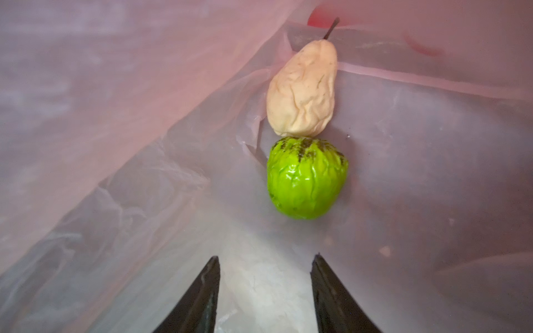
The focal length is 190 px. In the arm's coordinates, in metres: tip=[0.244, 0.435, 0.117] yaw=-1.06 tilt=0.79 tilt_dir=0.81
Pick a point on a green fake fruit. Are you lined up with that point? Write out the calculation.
Green fake fruit: at (307, 178)
Spot straight below the gripper: (290, 243)
Gap right in the picture ≈ 0.023 m
Gap up in the picture ≈ 0.051 m
Picture right, in the arm's axes = (cos(yaw), sin(yaw)) = (cos(-1.06), sin(-1.06)) = (0.489, -0.872)
Picture up, in the arm's axes = (-sin(yaw), cos(yaw)) = (0.872, 0.489)
Move = gap right × picture right + gap up × picture up = 0.023 × (0.489, -0.872) + 0.051 × (0.872, 0.489) = (0.056, 0.005) m
Goal = tip + move = (0.244, 0.435) + (0.056, 0.005) = (0.300, 0.440) m
Length of the move = √(0.056² + 0.005²) = 0.056 m
Lined up (within 0.02 m)? 0.056 ≥ 0.02, so no
